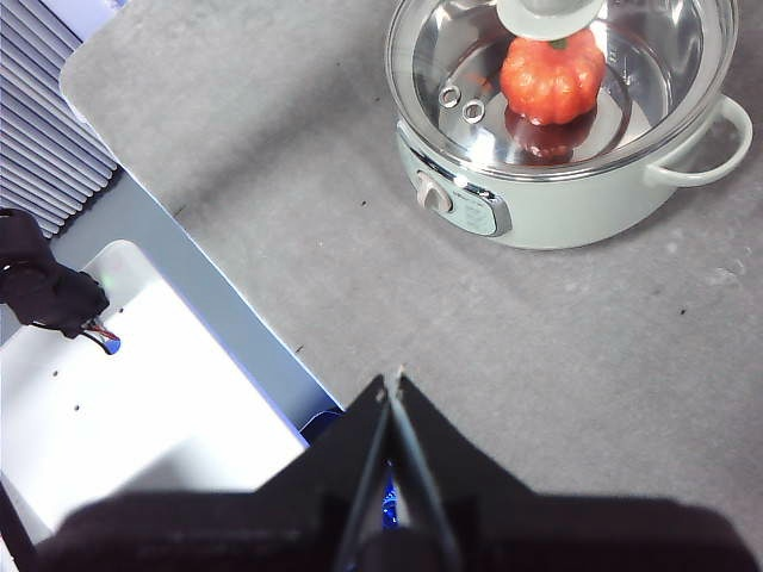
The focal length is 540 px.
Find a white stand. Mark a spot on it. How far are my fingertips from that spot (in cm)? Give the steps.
Where the fingertips would meet: pixel (390, 387), depth ≈ 13.4 cm
White stand: pixel (156, 406), depth ≈ 51.8 cm
Forward = object depth − fingertip depth = 51.8 − 13.4 = 38.4 cm
Right of the fingertips ≈ -22.4 cm
Down from the fingertips ≈ 9.2 cm
Distance = √(forward² + right² + down²) = √(38.4² + (-22.4)² + 9.2²) = 45.4 cm
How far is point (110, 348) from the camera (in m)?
0.547
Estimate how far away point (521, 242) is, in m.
0.441
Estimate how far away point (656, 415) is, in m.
0.411
